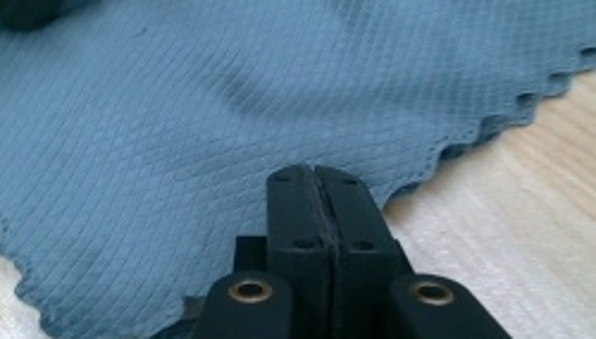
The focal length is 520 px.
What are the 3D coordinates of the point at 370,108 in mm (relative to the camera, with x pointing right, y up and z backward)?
(16, 13, -116)

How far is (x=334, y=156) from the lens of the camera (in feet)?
0.348

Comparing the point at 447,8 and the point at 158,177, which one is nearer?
the point at 158,177

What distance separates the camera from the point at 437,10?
147 millimetres

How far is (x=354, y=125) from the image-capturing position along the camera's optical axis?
112 millimetres

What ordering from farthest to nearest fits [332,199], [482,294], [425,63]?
[425,63]
[482,294]
[332,199]

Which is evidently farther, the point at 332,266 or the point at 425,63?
the point at 425,63

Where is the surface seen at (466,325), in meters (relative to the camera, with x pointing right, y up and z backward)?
(0.020, -0.019, -0.064)

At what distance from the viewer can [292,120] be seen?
112 mm

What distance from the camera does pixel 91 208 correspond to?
99 millimetres

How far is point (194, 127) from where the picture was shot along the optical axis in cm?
10.9

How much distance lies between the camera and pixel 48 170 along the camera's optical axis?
10.4 centimetres

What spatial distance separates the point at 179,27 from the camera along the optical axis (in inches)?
5.23

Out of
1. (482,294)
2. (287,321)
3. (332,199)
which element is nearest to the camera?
(287,321)

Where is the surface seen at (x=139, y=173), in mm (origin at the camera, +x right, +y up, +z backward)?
(-32, -1, -103)

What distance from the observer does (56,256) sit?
93mm

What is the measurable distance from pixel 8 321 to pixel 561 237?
12.0cm

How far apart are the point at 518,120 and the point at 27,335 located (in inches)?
4.75

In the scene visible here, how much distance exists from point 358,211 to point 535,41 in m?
0.090

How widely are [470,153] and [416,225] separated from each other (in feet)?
0.076

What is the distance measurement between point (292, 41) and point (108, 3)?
0.174 feet

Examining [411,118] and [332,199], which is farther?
[411,118]

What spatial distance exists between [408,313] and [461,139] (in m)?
0.065
